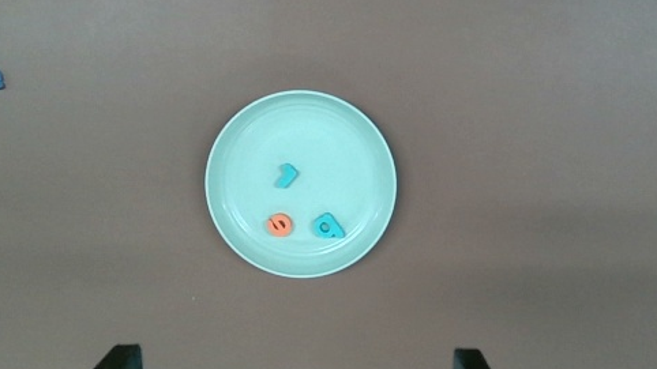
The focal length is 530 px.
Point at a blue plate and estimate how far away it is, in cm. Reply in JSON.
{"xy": [311, 132], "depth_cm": 56.0}
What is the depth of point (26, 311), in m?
0.609
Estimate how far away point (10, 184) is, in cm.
58.4
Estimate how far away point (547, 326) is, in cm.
59.4
